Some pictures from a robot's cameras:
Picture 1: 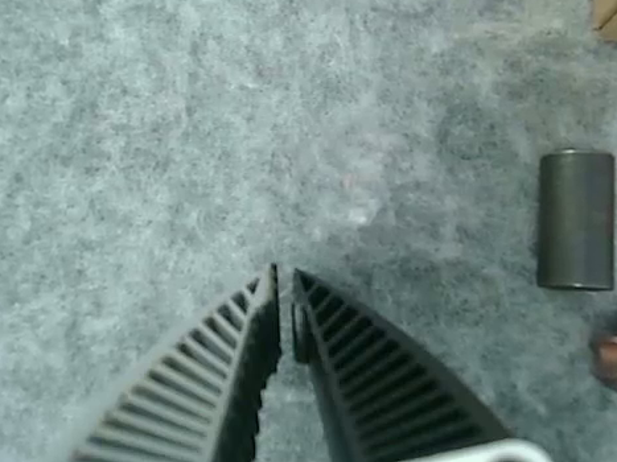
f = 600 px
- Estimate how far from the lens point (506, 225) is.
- The depth is 14.4 centimeters.
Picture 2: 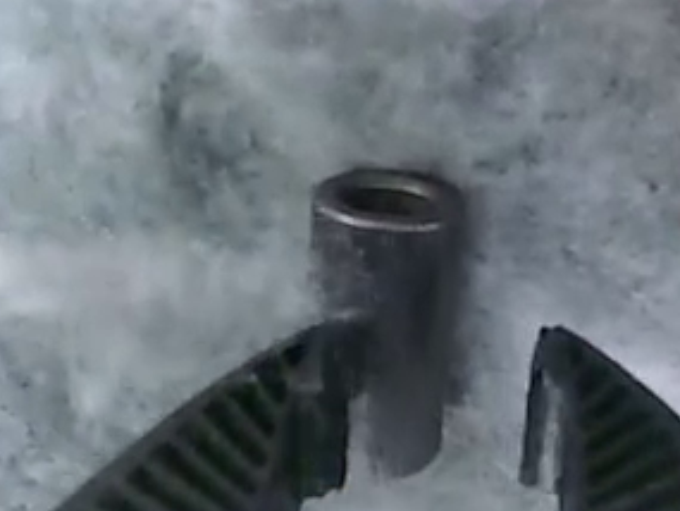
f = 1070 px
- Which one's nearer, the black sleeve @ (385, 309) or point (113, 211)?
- Should be the black sleeve @ (385, 309).
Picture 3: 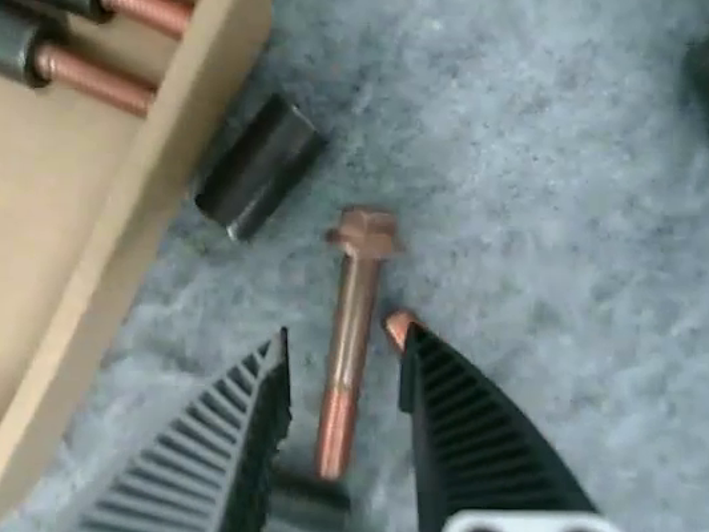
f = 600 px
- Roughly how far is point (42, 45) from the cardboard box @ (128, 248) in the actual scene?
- approx 6.1 centimeters
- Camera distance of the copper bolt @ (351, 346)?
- 16.2 centimeters or so.
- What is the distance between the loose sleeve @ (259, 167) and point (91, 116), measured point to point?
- Estimated: 5.6 centimeters.
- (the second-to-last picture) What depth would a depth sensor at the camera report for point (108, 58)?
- It's 14.8 centimeters away.
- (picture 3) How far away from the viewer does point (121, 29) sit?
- 16.6 centimeters, roughly.
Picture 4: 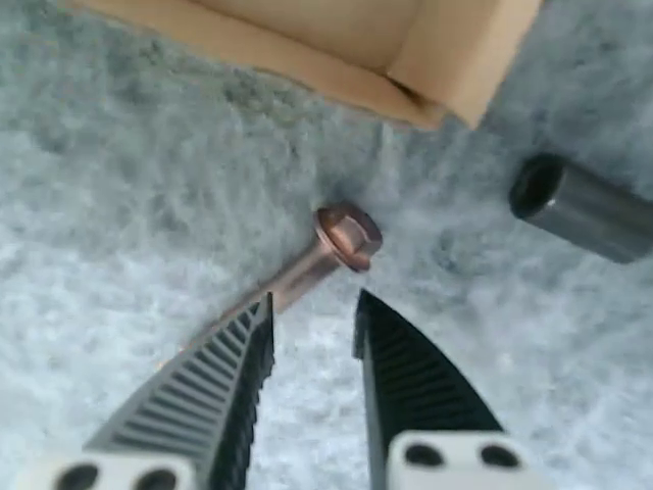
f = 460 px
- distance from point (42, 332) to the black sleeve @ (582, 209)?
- Roughly 16.1 centimeters.
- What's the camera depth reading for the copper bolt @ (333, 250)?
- That's 12.5 centimeters.
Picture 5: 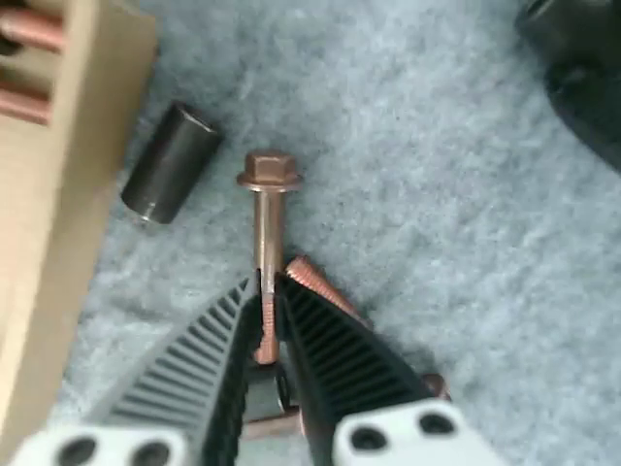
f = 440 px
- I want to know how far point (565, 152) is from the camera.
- About 14.1 centimeters from the camera.
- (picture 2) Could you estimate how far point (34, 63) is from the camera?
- About 15.1 centimeters.
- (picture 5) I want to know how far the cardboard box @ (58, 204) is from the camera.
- About 11.1 centimeters from the camera.
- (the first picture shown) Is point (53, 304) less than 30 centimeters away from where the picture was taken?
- Yes
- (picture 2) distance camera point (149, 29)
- Its depth is about 14.5 centimeters.
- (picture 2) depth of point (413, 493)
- 15.4 centimeters or so.
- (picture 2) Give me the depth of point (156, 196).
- The camera is 15.2 centimeters from point (156, 196).
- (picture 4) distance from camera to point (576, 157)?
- 12.8 centimeters or so.
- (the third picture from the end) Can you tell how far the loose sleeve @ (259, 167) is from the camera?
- It's about 15.1 centimeters away.
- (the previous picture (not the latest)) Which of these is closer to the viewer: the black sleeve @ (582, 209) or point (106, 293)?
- The black sleeve @ (582, 209).
